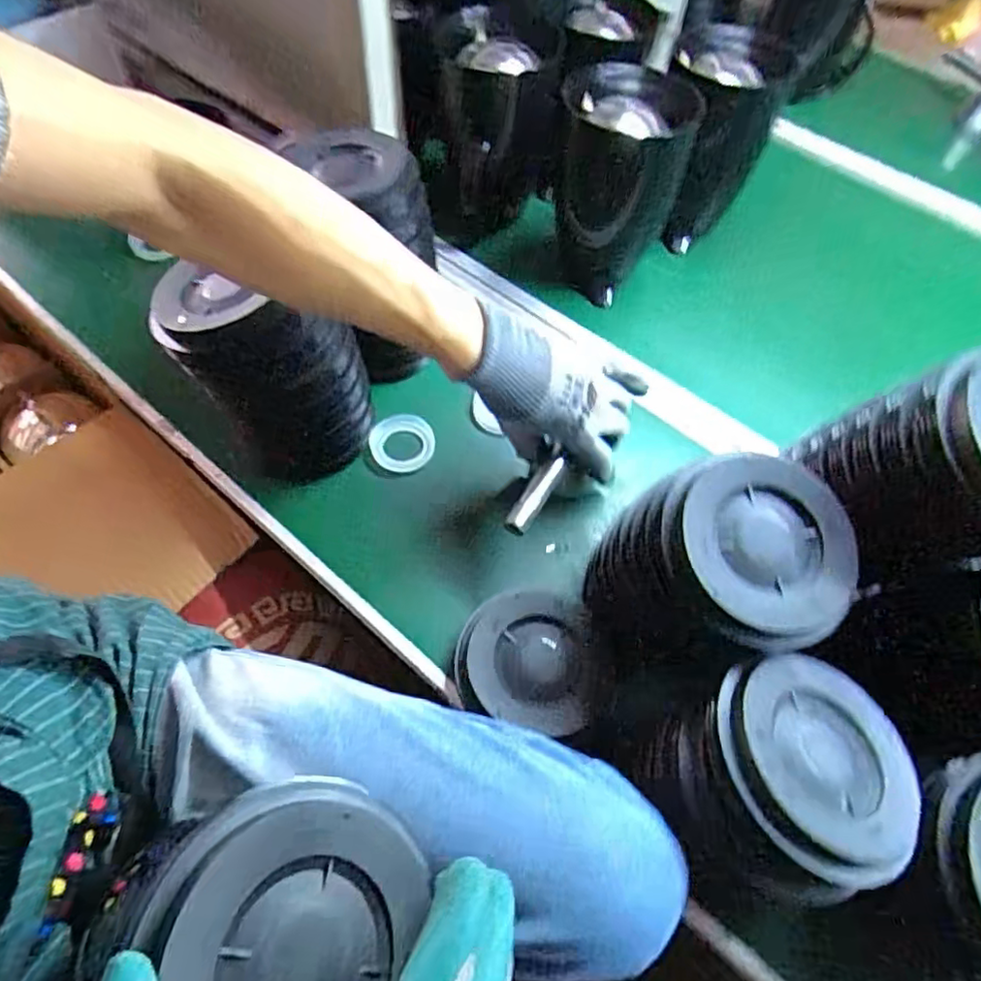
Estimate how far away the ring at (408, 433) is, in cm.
58.9
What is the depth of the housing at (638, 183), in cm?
69.3
